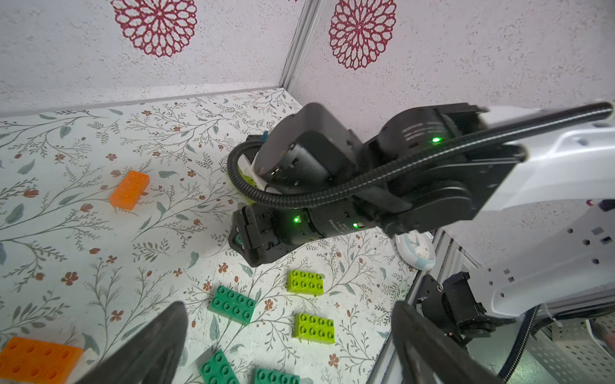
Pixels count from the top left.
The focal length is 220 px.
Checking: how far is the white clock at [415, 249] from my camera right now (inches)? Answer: 20.6 inches
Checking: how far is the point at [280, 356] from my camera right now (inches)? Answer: 12.7 inches
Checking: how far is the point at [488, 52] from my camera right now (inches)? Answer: 18.9 inches
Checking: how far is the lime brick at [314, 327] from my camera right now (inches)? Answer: 13.6 inches
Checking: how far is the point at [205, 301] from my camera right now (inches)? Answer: 12.9 inches
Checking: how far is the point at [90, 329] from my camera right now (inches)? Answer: 10.5 inches
